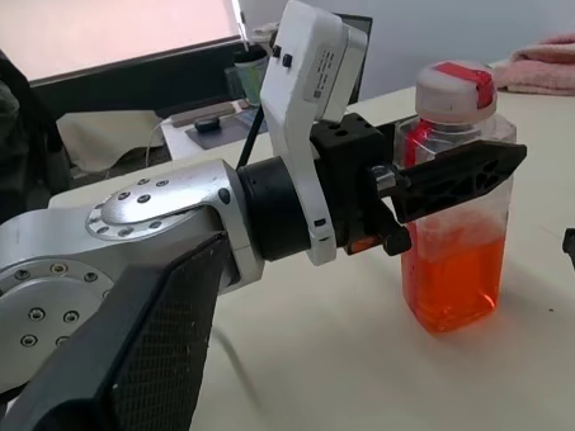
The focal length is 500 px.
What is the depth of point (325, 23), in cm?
18.3
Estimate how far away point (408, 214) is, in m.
0.240
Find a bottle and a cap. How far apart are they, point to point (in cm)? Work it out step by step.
Bottle: pixel (451, 269), depth ≈ 28.5 cm
Cap: pixel (457, 93), depth ≈ 22.8 cm
Gap across the image ≈ 8.9 cm
Depth gap = 28.5 - 22.8 = 5.7 cm
Total distance = sqrt(gap across the image^2 + depth gap^2) = sqrt(8.9^2 + 5.7^2) = 10.6 cm
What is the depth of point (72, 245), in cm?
19.4
